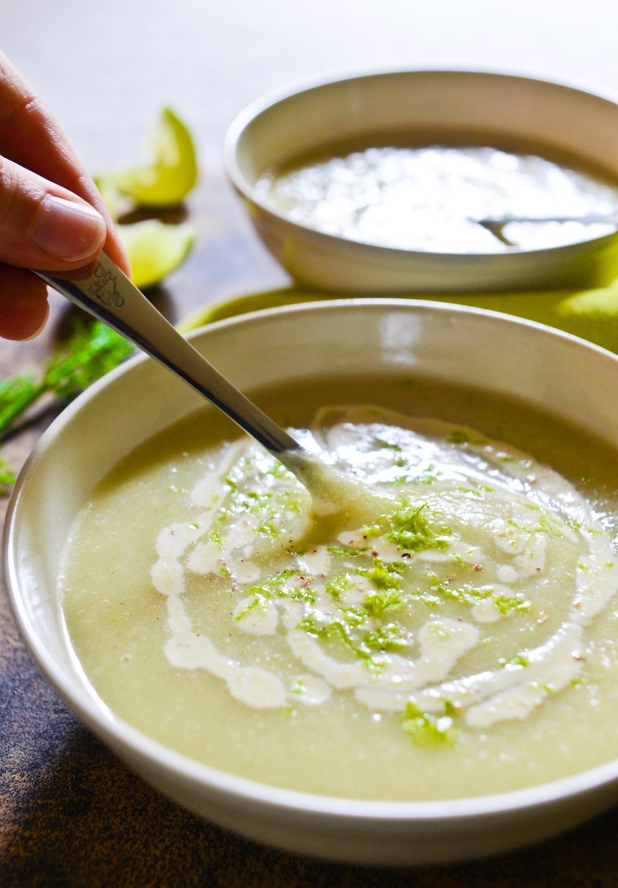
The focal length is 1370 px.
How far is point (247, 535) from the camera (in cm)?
36.1
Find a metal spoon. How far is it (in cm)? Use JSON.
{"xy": [202, 376], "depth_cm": 35.7}
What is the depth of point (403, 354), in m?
0.413
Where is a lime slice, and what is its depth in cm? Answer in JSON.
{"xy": [163, 166], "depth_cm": 55.9}
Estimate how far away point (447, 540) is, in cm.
35.3
